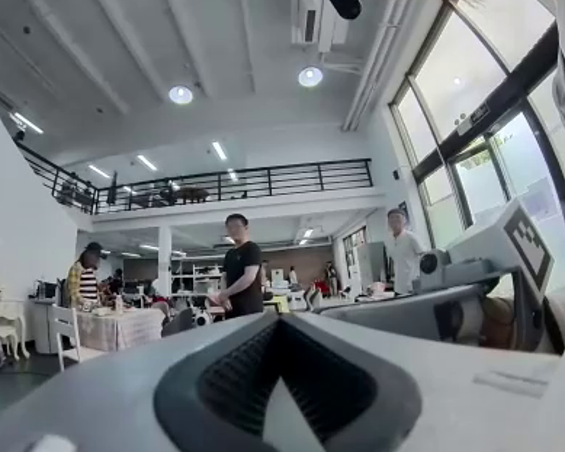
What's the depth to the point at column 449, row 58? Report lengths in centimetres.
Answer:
about 238.3 centimetres
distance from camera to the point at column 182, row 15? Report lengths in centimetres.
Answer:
about 299.6 centimetres
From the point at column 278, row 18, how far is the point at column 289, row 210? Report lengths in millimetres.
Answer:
about 4151 millimetres
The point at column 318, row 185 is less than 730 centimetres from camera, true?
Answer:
yes
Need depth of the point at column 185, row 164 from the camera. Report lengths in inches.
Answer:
about 288.2 inches
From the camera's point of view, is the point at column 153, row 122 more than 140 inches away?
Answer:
yes
